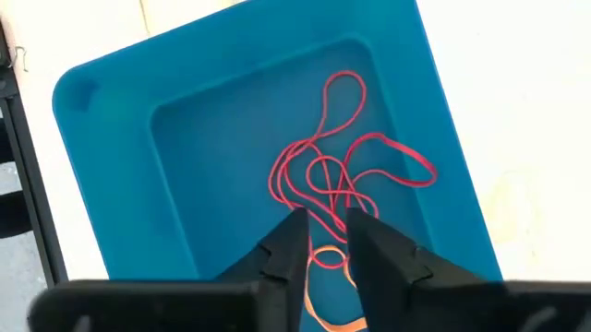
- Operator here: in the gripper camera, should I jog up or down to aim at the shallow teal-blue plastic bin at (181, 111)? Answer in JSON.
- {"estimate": "up"}
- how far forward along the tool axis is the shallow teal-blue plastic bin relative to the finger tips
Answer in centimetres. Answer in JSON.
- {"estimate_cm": 11.8}
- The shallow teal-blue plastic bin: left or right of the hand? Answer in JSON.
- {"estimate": "left"}
